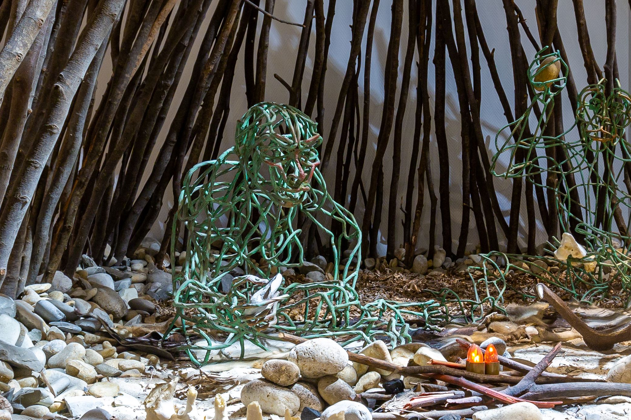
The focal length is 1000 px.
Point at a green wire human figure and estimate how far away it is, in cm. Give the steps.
Position in the image: (263, 237)
Opposite edges: (244, 348), (280, 104)
Size in pixels = sqrt((280 - 244)^2 + (348 - 104)^2) = 247 px
Real size ≈ 67.8 cm
Distance from the camera = focal length * real size / size in pixels = 1000 * 67.8 / 247 = 274.5 cm
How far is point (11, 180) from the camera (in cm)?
224.2
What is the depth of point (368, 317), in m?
2.800
